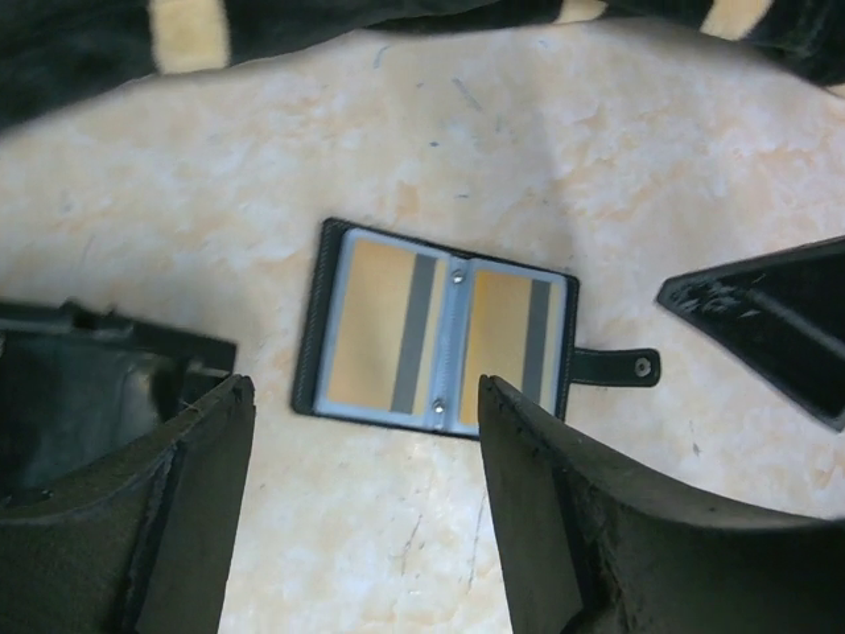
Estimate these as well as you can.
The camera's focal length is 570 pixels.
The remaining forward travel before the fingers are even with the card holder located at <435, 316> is 11.8 cm.
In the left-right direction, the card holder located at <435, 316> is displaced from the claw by 3.8 cm right.
